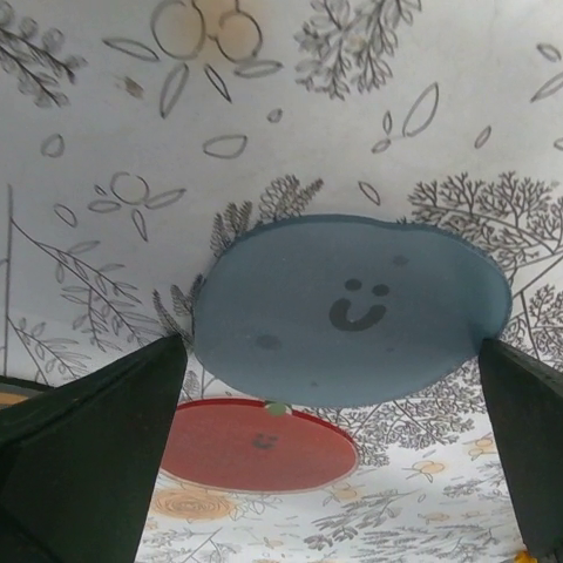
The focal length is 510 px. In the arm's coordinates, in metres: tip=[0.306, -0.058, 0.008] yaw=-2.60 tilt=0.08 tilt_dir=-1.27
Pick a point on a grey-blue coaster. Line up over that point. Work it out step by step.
Grey-blue coaster: pixel (351, 305)
Where the gripper would land: (330, 350)
Error right in the picture ≈ 0.005 m
Error up in the picture ≈ 0.020 m
Picture right, in the arm's axes = (cos(yaw), sin(yaw)) = (cos(-2.60), sin(-2.60)) = (-0.857, -0.516)
Picture up, in the arm's axes = (-sin(yaw), cos(yaw)) = (0.516, -0.857)
Move = error right × picture right + error up × picture up = 0.005 × (-0.857, -0.516) + 0.020 × (0.516, -0.857) = (0.006, -0.020) m
New position = tip + move = (0.306, -0.058) + (0.006, -0.020) = (0.312, -0.078) m
Distance to move = √(0.006² + (-0.020)²) = 0.021 m
Already lined up (within 0.02 m)? 0.021 ≥ 0.02, so no
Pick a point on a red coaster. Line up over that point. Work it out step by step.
Red coaster: pixel (243, 450)
Where the gripper would land: (330, 350)
Error right in the picture ≈ -0.035 m
Error up in the picture ≈ -0.068 m
Picture right, in the arm's axes = (cos(yaw), sin(yaw)) = (cos(-2.60), sin(-2.60)) = (-0.857, -0.516)
Picture up, in the arm's axes = (-sin(yaw), cos(yaw)) = (0.516, -0.857)
Move = error right × picture right + error up × picture up = -0.035 × (-0.857, -0.516) + (-0.068) × (0.516, -0.857) = (-0.005, 0.076) m
New position = tip + move = (0.306, -0.058) + (-0.005, 0.076) = (0.301, 0.018) m
Distance to move = √((-0.005)² + 0.076²) = 0.076 m
Already lined up (within 0.02 m)? 0.076 ≥ 0.02, so no
